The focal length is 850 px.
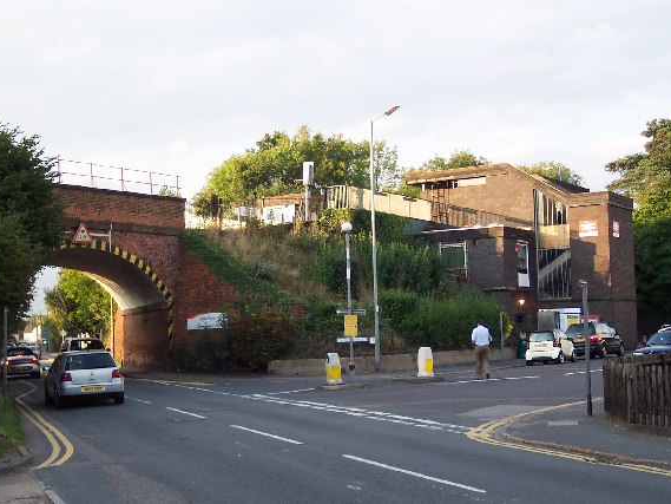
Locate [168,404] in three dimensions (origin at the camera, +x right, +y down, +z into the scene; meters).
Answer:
(-4.57, 4.15, 23.02)

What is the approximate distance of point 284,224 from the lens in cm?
4675

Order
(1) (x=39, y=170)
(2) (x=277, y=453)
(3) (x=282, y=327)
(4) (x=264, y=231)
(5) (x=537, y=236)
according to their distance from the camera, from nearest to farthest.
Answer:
1. (2) (x=277, y=453)
2. (1) (x=39, y=170)
3. (3) (x=282, y=327)
4. (4) (x=264, y=231)
5. (5) (x=537, y=236)

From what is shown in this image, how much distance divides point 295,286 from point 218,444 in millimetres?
24697

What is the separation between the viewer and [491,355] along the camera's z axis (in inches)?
1621

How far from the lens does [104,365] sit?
23.2 m

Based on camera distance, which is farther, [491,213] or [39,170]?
[491,213]

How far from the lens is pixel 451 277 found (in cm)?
4660

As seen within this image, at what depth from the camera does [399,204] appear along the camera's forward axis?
51856mm

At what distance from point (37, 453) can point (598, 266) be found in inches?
1674

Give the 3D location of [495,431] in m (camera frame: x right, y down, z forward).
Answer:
(3.03, 3.39, 16.01)

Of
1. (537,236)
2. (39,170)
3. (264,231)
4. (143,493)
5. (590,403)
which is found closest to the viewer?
(143,493)

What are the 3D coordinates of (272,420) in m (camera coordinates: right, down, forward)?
(-1.35, 3.64, 18.21)

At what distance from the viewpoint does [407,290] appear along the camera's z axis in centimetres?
4204

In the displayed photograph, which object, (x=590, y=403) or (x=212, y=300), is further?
(x=212, y=300)

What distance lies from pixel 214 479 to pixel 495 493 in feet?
12.2

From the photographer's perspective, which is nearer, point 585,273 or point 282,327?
point 282,327

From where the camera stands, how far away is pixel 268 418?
18704 millimetres

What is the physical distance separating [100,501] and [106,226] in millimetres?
27102

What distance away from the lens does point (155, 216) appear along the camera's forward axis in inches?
1505

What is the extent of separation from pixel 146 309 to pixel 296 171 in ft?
96.8

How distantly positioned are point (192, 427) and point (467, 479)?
792 centimetres

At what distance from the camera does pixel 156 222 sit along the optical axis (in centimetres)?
3826
